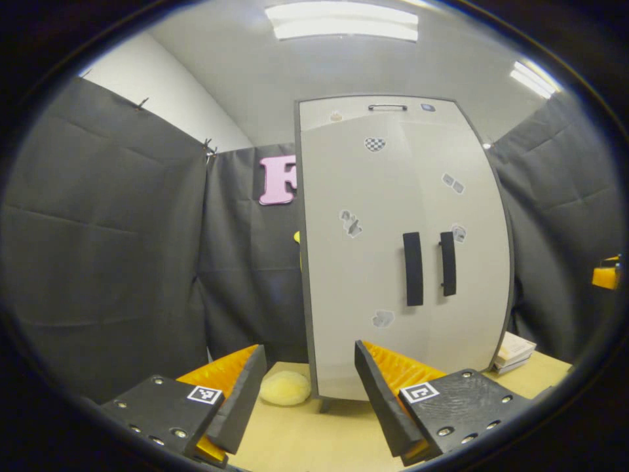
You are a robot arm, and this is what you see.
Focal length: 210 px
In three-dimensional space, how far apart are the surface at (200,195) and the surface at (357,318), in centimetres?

110.3 cm.

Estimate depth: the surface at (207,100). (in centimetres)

164.5 cm.

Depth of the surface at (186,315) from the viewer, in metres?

0.778 m.

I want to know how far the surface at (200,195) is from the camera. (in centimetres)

106.1 cm.

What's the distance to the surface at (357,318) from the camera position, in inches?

15.1 in.

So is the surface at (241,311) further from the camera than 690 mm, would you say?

Yes.

